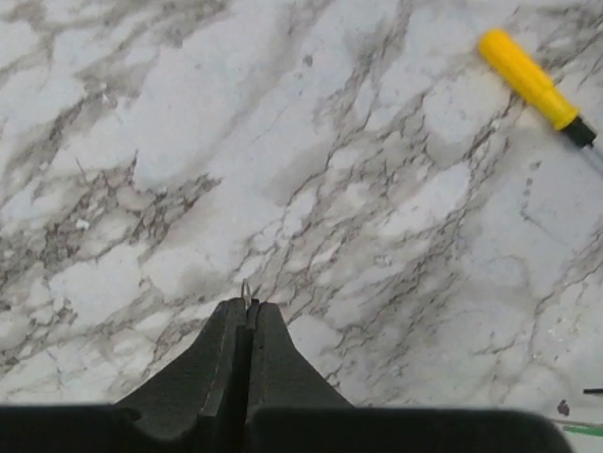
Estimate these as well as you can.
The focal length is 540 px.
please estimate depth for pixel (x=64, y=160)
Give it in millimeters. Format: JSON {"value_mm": 341}
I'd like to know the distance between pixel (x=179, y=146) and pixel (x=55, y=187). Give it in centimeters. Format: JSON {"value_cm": 8.4}
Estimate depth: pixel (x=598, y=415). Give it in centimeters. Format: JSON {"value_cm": 33.0}
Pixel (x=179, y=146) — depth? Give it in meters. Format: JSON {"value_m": 0.348}
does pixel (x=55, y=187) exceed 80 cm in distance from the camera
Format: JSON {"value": false}
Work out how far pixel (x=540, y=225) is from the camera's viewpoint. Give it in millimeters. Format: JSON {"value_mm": 354}
